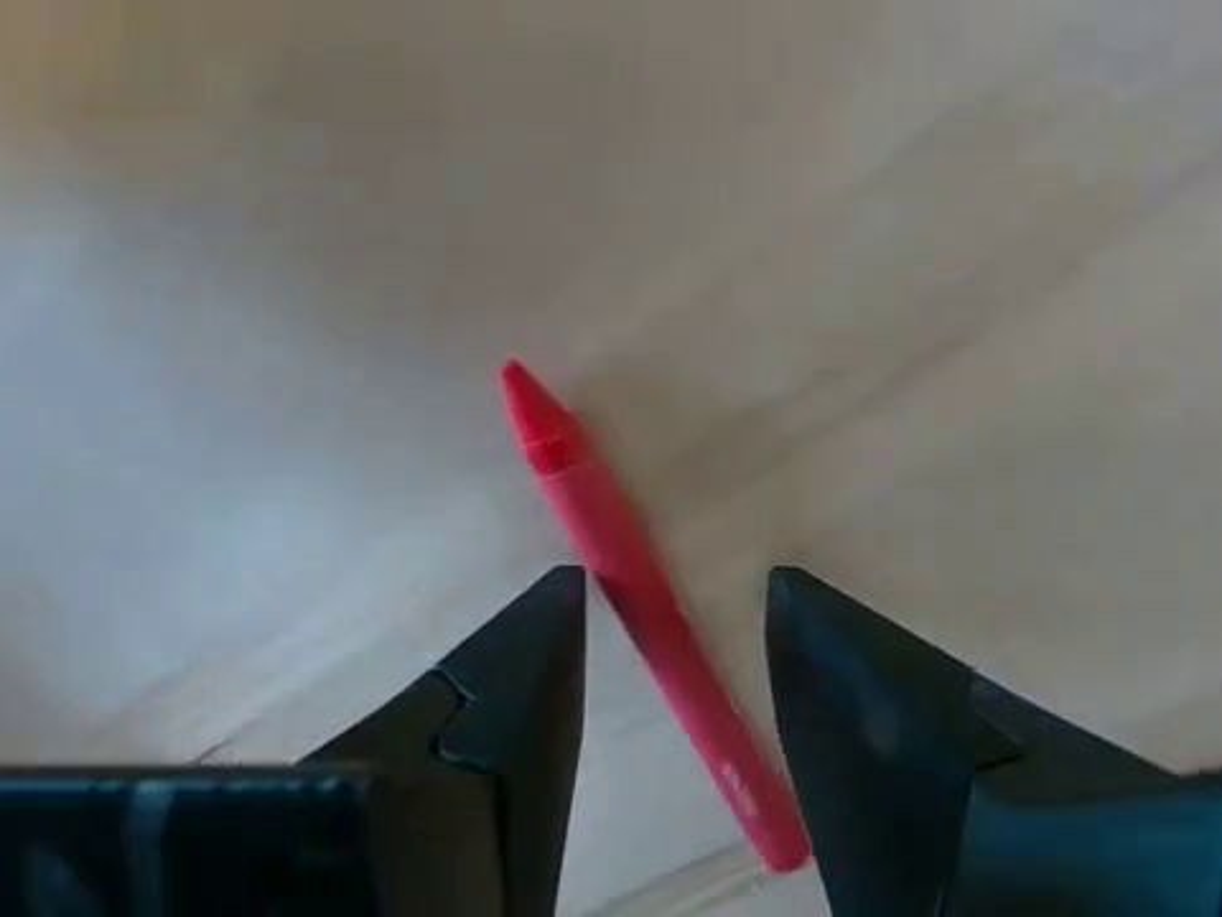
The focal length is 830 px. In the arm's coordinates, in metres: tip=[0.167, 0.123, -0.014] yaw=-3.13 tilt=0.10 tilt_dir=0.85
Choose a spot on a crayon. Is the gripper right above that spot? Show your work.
Crayon: at (635, 612)
Where the gripper would land: (689, 568)
Gap right in the image ≈ -0.007 m
Gap up in the image ≈ -0.005 m
Image right, in the arm's axes = (cos(yaw), sin(yaw)) = (cos(-3.13), sin(-3.13)) = (-1.000, -0.012)
Image up, in the arm's axes = (-sin(yaw), cos(yaw)) = (0.012, -1.000)
Move = gap right · image right + gap up · image up = -0.007 · (-1.000, -0.012) + (-0.005) · (0.012, -1.000) = (0.007, 0.005) m
Target = tip + move = (0.167, 0.123) + (0.007, 0.005) = (0.174, 0.128) m
Length of the move = √(0.007² + 0.005²) = 0.009 m
Lined up (within 0.02 m)? 0.009 < 0.02, so yes
